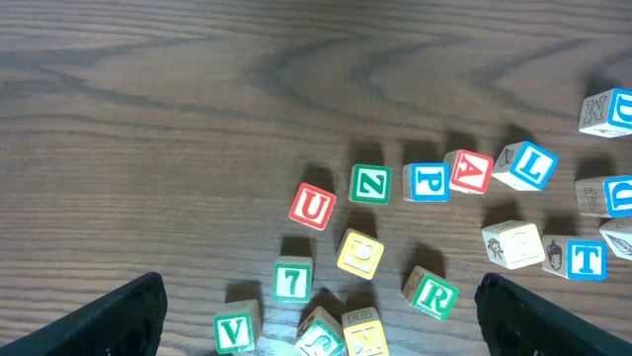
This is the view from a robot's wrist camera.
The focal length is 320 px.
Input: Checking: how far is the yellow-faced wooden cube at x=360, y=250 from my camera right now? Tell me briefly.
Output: 0.254 m or so.
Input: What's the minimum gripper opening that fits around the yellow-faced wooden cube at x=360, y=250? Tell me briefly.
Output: About 0.033 m.
